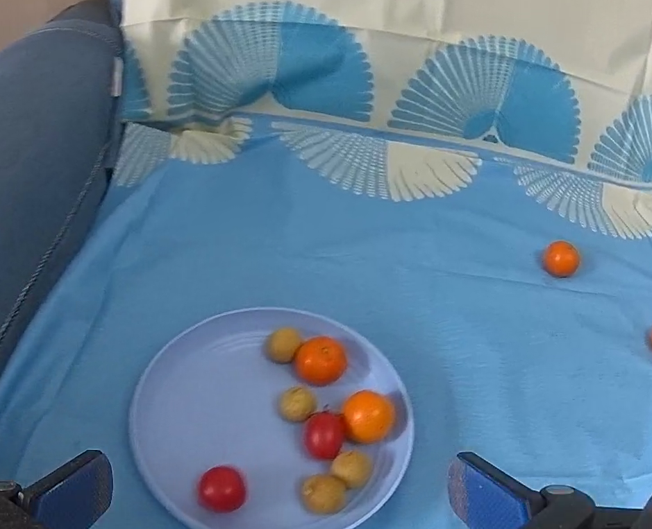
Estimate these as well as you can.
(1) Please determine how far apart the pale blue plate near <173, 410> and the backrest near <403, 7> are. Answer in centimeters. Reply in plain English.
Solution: From the pale blue plate near <173, 410> to the backrest near <403, 7> it is 51.2 cm.
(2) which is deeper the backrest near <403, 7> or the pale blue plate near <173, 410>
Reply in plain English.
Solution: From the camera's viewpoint, the farther of the backrest near <403, 7> and the pale blue plate near <173, 410> is the backrest.
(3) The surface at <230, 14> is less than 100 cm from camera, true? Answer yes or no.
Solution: yes
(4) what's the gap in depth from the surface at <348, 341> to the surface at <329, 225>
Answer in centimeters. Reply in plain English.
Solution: Seen from the camera, the surface at <329, 225> lies further off than the surface at <348, 341> by about 12.8 cm.
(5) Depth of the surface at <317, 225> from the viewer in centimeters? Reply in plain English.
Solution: Seen from the camera, the surface at <317, 225> lies at a depth of 52.2 cm.
